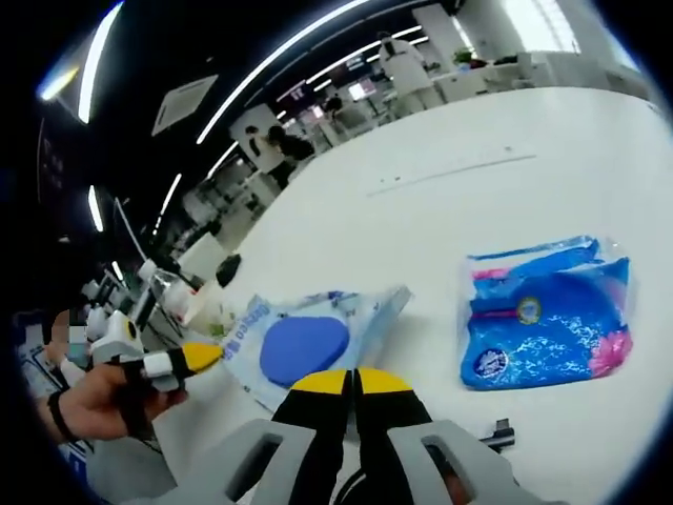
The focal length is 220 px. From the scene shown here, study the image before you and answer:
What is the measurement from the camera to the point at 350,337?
156 mm

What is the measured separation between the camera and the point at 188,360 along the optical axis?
17.2 cm

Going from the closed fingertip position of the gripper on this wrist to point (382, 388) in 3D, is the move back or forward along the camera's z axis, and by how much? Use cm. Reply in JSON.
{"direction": "back", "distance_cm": 4.2}

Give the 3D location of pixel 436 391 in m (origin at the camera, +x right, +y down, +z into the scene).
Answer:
(0.059, 0.085, 0.120)

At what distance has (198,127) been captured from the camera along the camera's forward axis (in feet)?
10.02

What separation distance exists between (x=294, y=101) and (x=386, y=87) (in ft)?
4.42

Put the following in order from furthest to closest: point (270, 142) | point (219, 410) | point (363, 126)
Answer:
point (270, 142), point (363, 126), point (219, 410)

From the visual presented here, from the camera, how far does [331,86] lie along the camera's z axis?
2425 millimetres

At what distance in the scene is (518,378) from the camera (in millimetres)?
91

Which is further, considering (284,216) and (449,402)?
(284,216)

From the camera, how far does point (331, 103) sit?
206.5 cm

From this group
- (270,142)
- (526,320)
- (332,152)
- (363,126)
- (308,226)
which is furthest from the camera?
(270,142)

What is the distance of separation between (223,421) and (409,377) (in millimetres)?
228

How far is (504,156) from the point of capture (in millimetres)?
244

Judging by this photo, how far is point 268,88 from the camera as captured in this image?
2890 mm

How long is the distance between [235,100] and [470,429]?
4.86 metres

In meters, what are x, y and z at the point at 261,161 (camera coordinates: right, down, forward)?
(-1.236, -1.458, 2.817)

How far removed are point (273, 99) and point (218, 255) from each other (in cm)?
321.4

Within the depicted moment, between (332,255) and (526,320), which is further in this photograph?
(332,255)

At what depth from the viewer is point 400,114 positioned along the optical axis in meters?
2.30

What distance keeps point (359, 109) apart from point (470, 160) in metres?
2.38

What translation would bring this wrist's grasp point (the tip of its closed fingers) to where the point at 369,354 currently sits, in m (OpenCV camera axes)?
(0.004, 0.006, 0.011)

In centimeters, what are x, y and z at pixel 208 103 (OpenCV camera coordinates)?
(-246.4, -283.3, 263.1)

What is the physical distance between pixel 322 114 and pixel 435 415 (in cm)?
352.7

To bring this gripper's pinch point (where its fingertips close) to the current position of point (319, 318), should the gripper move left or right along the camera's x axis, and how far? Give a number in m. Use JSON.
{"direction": "left", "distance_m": 0.035}

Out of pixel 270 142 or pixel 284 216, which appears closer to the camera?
pixel 284 216

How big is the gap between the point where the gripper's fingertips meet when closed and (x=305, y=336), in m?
0.07
